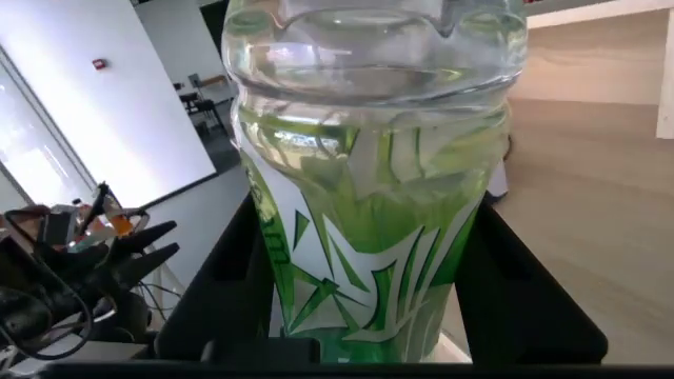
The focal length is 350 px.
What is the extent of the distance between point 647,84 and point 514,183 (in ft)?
0.897

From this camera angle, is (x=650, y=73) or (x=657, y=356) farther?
(x=650, y=73)

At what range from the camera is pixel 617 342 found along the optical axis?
251 mm

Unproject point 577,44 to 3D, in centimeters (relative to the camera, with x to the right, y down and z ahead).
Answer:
(40.5, -24.1, 56.6)

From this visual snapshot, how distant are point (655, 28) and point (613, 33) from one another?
0.171 feet

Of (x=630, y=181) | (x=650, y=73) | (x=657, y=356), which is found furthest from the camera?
(x=650, y=73)

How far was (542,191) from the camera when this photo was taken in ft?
1.407

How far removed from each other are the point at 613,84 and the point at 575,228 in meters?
0.345

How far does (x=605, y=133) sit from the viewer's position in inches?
19.51

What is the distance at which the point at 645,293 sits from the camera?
275 millimetres

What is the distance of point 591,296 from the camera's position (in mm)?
289

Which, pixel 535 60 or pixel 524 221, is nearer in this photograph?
pixel 524 221

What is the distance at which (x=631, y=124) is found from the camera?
0.490 m

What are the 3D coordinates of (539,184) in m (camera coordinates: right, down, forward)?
(0.267, -0.006, 0.444)

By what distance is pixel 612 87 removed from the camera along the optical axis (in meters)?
0.553

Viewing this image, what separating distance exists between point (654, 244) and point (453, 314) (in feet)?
0.633

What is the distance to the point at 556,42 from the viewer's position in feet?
1.944

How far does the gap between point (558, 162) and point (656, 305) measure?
0.251 meters

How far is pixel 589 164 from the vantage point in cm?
44.3

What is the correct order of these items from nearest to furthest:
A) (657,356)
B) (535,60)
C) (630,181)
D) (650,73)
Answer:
(657,356) < (630,181) < (650,73) < (535,60)

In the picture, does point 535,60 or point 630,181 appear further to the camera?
point 535,60

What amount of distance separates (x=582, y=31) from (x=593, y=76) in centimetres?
7.6

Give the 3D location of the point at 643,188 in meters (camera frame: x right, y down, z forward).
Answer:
(0.340, -0.001, 0.373)
